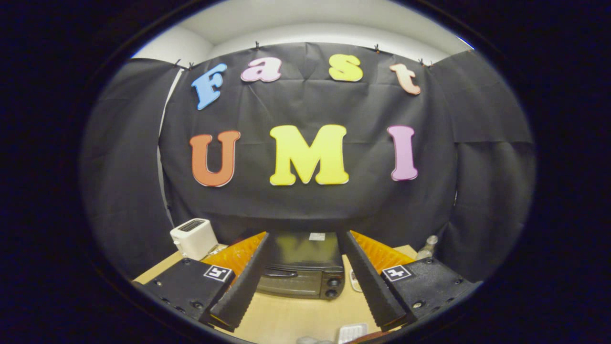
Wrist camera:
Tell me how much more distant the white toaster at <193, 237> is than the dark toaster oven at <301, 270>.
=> 14.6 centimetres
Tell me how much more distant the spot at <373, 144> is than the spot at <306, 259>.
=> 33.2 centimetres
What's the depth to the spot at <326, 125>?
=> 68.0 centimetres
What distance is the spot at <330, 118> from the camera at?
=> 67.7 centimetres
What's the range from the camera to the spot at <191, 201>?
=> 64.7 centimetres
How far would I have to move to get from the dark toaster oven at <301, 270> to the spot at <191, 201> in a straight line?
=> 73.7 centimetres
